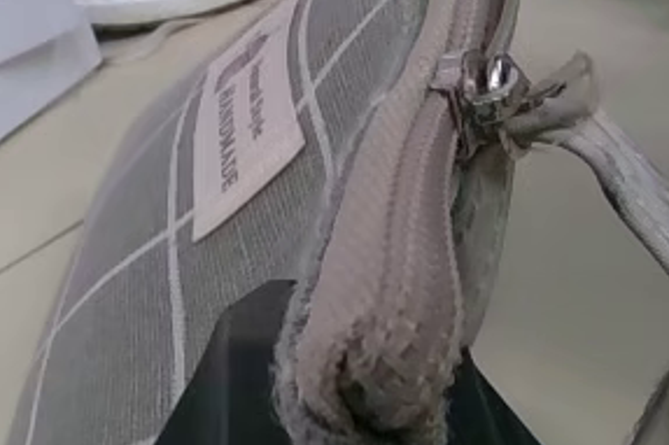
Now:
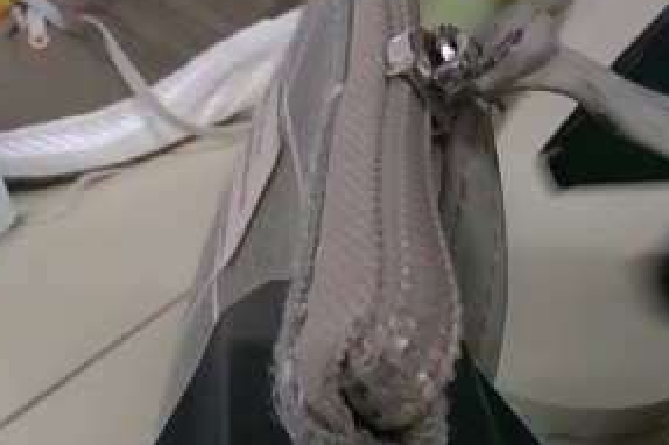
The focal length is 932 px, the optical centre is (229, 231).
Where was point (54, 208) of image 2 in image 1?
[138, 52]
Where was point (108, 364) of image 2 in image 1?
hidden
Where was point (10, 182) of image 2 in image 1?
[97, 29]
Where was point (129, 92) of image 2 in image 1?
out of view
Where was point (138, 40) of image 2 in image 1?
out of view
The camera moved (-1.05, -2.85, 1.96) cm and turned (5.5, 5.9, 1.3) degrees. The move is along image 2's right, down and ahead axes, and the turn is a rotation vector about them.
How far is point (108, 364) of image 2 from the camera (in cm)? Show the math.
Match in image 1: hidden, so can't triangulate
Depth by eye ≈ 27.3 cm
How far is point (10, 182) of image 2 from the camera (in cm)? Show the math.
Match in image 1: (97, 29)
Lens distortion: small
With the camera's turn undone = (97, 29) rotated by (-5.5, -5.9, -1.3) degrees = (-3, 122)
Parallax in y = 122 − 182 = -60 px
Pixels from centre = 122 − 231 = -109 px
Depth = (focal length × move down − pixels from centre × move ahead) / parallax = (932 × (-2.85) − (-109) × 1.96) / (-60) = (-2656.2 − (-213.64)) / (-60) = -2442.56 / (-60) = 40.7 cm
